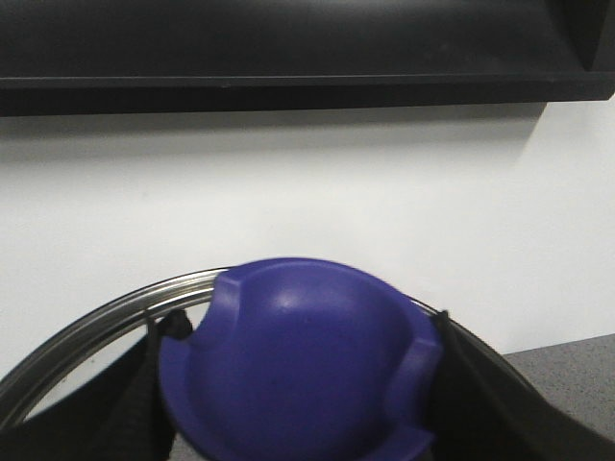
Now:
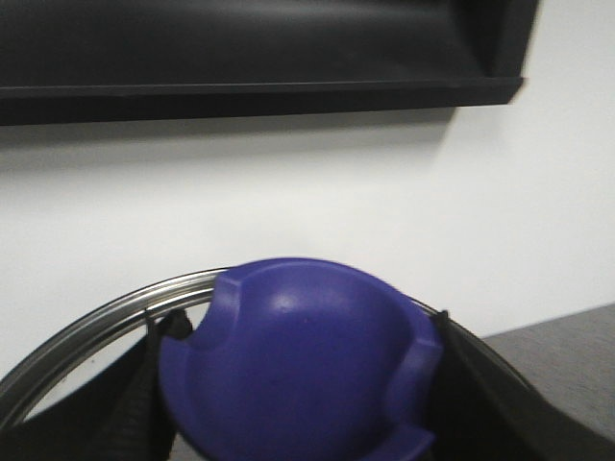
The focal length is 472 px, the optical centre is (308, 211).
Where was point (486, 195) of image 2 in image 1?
[572, 196]
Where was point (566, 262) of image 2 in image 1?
out of view
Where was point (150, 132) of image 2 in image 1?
[238, 122]
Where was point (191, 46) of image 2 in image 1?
[286, 38]
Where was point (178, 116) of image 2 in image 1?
[270, 107]
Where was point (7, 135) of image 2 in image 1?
[109, 122]
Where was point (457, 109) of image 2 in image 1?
[549, 104]
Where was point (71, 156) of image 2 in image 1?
[166, 143]
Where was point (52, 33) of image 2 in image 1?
[158, 24]
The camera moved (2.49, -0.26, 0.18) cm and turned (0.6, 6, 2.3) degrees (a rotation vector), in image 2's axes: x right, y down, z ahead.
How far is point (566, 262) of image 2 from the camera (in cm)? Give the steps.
Same point in image 1: out of view, so can't triangulate
Depth: about 60.2 cm
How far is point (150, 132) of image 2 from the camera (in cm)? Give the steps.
Same point in image 1: (238, 122)
Lens distortion: small
Corrected for the turn = (238, 122) rotated by (-0.6, -6, -2.3) degrees = (183, 129)
Shift in x = 183 - 150 = 33 px
Pixels from centre = 183 - 308 = -125 px
Depth = (focal length * move right - pixels from centre * move ahead) / shift = (472 * 2.49 - (-125) * 0.18) / 33 = (1175.28 - (-22.5)) / 33 = 1197.78 / 33 = 36.3 cm
